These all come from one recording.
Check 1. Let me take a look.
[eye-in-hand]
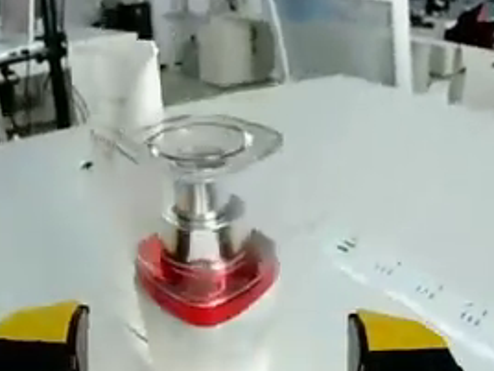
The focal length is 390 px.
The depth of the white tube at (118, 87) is fourteen centimetres.
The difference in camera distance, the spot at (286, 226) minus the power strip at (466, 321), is twelve centimetres.
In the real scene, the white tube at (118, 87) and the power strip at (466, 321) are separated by twenty-seven centimetres, point to point.
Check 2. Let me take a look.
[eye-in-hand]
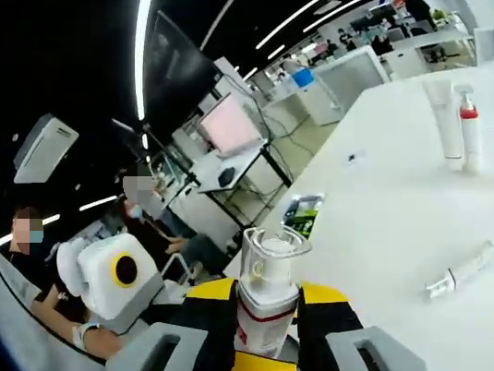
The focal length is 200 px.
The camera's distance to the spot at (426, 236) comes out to twenty centimetres.
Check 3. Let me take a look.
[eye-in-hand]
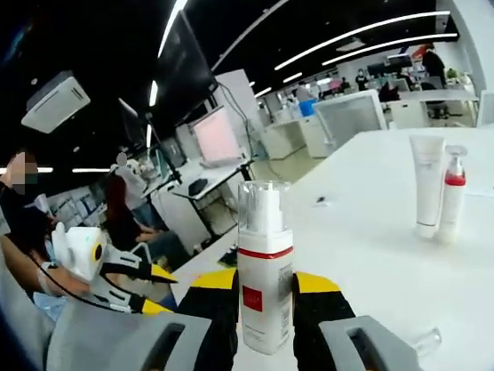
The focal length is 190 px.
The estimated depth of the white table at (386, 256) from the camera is twenty-four centimetres.
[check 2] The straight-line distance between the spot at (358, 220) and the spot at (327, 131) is two hundred seventy-four centimetres.
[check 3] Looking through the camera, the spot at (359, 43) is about three hundred sixty-two centimetres away.
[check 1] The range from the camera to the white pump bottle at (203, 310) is twenty-four centimetres.
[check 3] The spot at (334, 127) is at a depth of one hundred nine centimetres.
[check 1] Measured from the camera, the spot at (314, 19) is one hundred centimetres away.
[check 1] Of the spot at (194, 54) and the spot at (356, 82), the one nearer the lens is the spot at (356, 82).
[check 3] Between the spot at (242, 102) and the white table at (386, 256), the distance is four hundred seventy-seven centimetres.
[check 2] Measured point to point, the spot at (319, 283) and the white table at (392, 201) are twenty-one centimetres apart.
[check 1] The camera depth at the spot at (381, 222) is thirty-six centimetres.
